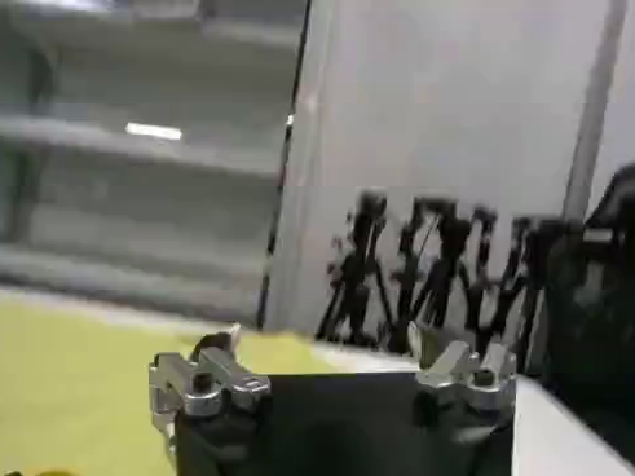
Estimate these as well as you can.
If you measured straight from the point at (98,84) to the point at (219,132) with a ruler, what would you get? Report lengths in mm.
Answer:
449 mm.
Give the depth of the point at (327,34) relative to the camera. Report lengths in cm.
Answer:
146.5 cm.
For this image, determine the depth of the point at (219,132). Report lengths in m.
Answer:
1.482 m.
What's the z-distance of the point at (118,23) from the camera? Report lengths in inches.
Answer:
57.8 in.
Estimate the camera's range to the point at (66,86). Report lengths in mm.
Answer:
1483 mm.
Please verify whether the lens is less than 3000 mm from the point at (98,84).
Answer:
Yes.
